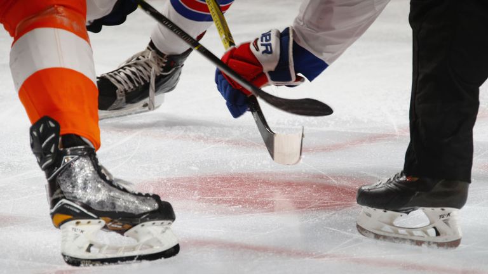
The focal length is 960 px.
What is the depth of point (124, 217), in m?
1.877
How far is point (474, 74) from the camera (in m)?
1.978
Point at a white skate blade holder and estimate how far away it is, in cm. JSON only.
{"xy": [115, 254], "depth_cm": 186.9}
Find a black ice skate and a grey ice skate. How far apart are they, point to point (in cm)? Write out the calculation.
Black ice skate: at (98, 203), depth ≈ 184.3 cm
Grey ice skate: at (138, 83), depth ≈ 286.0 cm
Gap across the image ≈ 29.2 cm
Depth gap = 286.0 − 184.3 = 101.7 cm
Distance = √(gap across the image² + depth gap²) = √(29.2² + 101.7²) = 105.8 cm
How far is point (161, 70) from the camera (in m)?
2.908
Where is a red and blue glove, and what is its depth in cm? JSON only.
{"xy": [258, 68], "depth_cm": 248.9}
